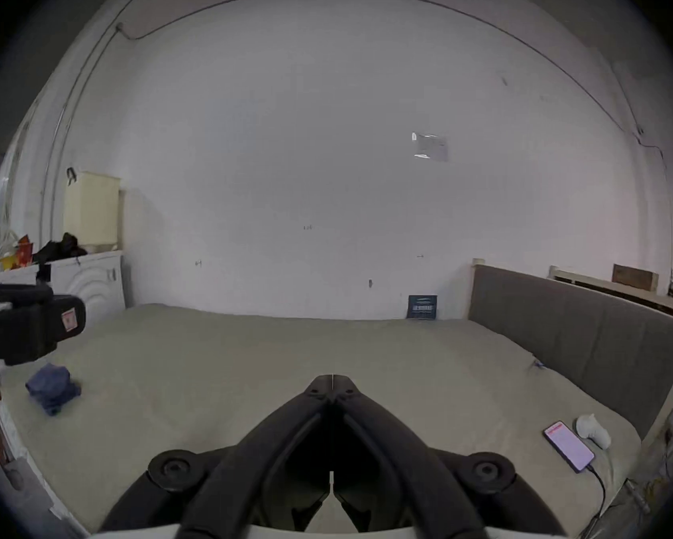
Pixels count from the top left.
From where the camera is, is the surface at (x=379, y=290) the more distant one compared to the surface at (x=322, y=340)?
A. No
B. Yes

B. Yes

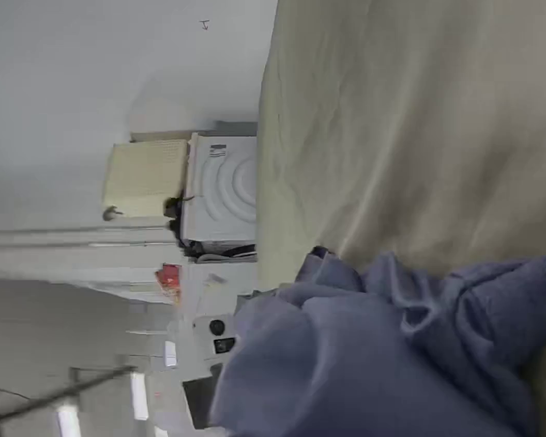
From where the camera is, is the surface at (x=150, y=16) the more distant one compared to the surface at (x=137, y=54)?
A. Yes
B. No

B. No

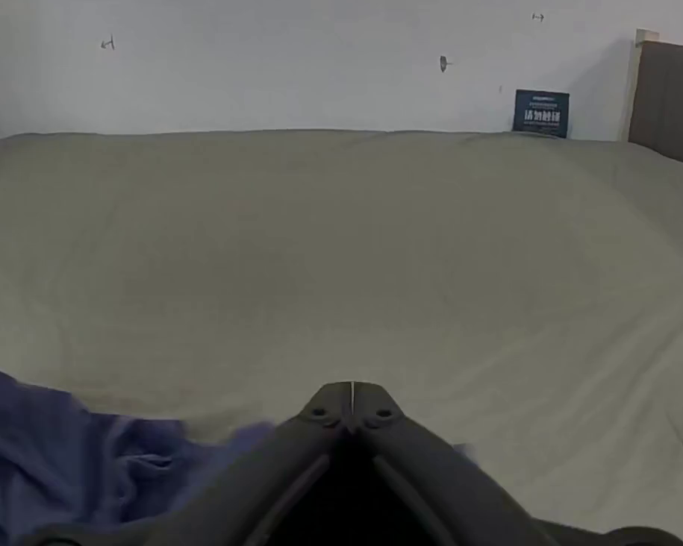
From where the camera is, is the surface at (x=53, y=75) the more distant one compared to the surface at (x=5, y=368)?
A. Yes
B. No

A. Yes

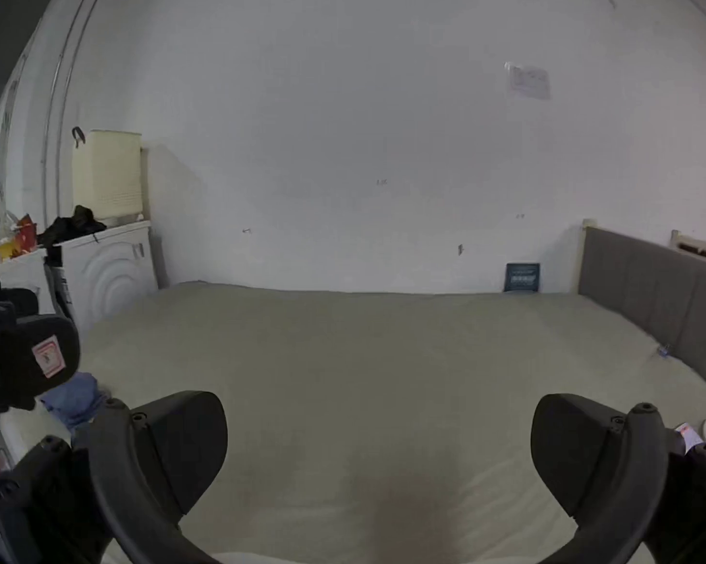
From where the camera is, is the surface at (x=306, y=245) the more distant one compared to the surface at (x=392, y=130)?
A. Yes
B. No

A. Yes

